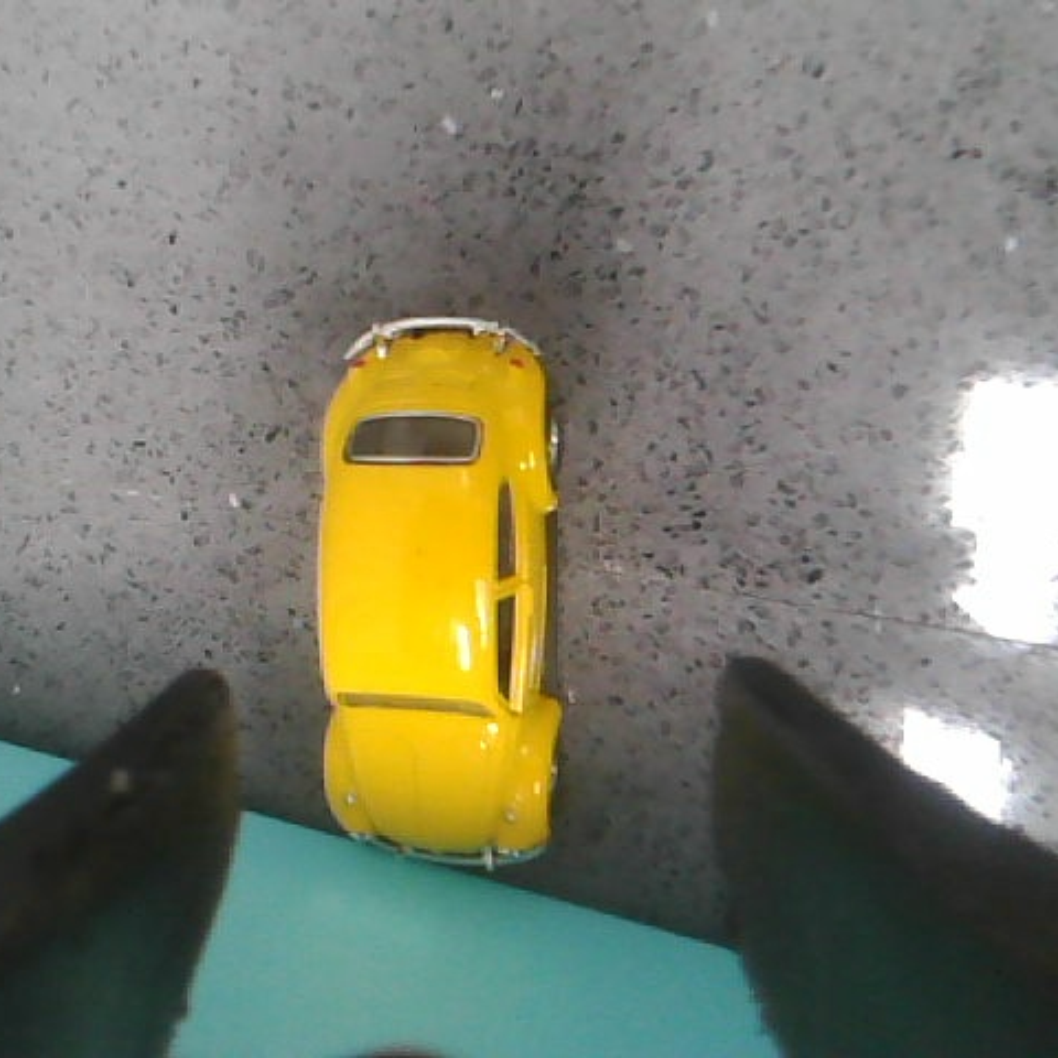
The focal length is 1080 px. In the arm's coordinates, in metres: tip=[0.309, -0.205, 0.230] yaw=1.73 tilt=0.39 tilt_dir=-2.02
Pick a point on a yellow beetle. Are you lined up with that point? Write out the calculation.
Yellow beetle: at (441, 430)
Spot straight below the gripper: (625, 576)
Offset right in the image: about -0.032 m
Offset up in the image: about 0.030 m
Image right, in the arm's axes = (cos(yaw), sin(yaw)) = (cos(1.73), sin(1.73)) = (-0.159, 0.987)
Image up, in the arm's axes = (-sin(yaw), cos(yaw)) = (-0.987, -0.159)
Move = offset right * image right + offset up * image up = -0.032 * (-0.159, 0.987) + 0.030 * (-0.987, -0.159) = (-0.025, -0.036) m
New position = tip + move = (0.309, -0.205) + (-0.025, -0.036) = (0.284, -0.241) m
Length of the move = sqrt((-0.025)^2 + (-0.036)^2) = 0.044 m
Lined up (within 0.02 m)? 0.044 >= 0.02, so no
